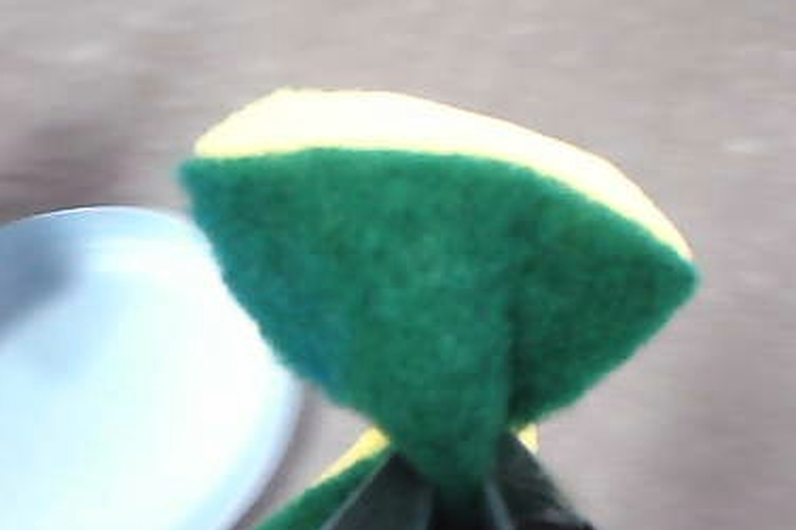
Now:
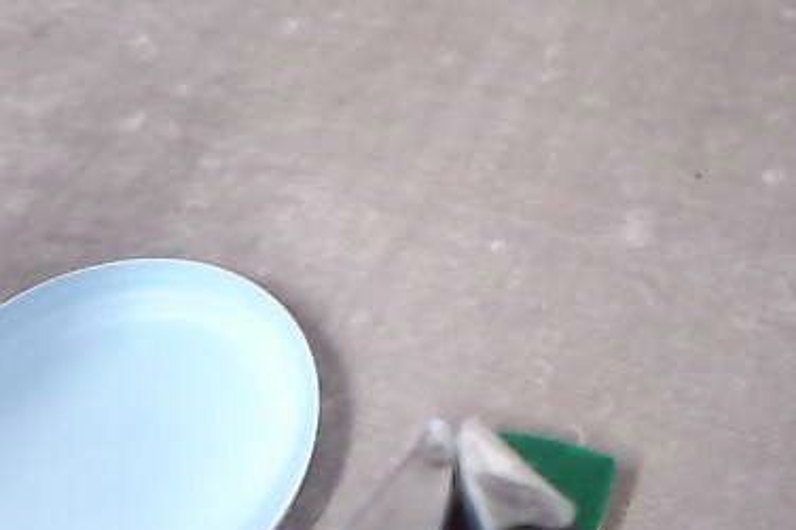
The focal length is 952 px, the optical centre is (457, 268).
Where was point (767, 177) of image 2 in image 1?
[735, 146]
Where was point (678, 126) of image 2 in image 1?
[652, 90]
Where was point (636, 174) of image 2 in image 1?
[610, 138]
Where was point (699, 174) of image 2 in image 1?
[672, 142]
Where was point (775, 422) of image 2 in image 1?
[739, 394]
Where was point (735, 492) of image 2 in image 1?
[699, 462]
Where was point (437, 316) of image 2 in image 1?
hidden
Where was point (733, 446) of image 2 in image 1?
[698, 416]
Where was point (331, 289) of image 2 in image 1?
hidden
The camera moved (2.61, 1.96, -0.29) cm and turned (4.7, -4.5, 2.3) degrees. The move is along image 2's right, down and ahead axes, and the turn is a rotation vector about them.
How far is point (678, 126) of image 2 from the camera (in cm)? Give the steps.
In image 1: (652, 90)
Lens distortion: small
Without the rotation = (652, 90) rotated by (-4.7, 4.5, -2.3) degrees = (723, 158)
Disparity in x = 723 − 678 = 45 px
Pixels from centre = 723 − 457 = 266 px
Depth = (focal length × move right − pixels from centre × move ahead) ÷ disparity = (952 × 2.61 − 266 × (-0.29)) ÷ 45 = (2484.72 − (-77.14)) ÷ 45 = 2561.86 ÷ 45 = 56.9 cm
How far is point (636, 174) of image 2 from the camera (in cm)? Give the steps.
In image 1: (610, 138)
Lens distortion: small
Without the rotation = (610, 138) rotated by (-4.7, 4.5, -2.3) degrees = (682, 208)
Disparity in x = 682 − 636 = 46 px
Pixels from centre = 682 − 457 = 225 px
Depth = (focal length × move right − pixels from centre × move ahead) ÷ disparity = (952 × 2.61 − 225 × (-0.29)) ÷ 46 = (2484.72 − (-65.25)) ÷ 46 = 2549.97 ÷ 46 = 55.4 cm
